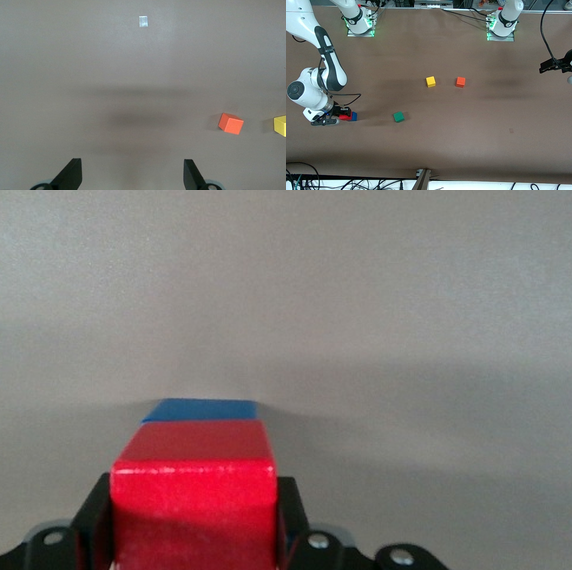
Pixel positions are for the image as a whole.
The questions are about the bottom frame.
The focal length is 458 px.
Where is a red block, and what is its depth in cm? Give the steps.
Pixel: (192, 515)
Edge pixels: (113, 521), (276, 515)
Size in pixels = √((276 − 113)² + (521 − 515)²) = 163 px
Actual size ≈ 4.9 cm
Distance from the camera = focal length × actual size ÷ size in pixels = 458 × 4.9 ÷ 163 = 13.8 cm
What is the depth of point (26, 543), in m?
0.119
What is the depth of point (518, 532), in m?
0.234
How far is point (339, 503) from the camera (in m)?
0.237
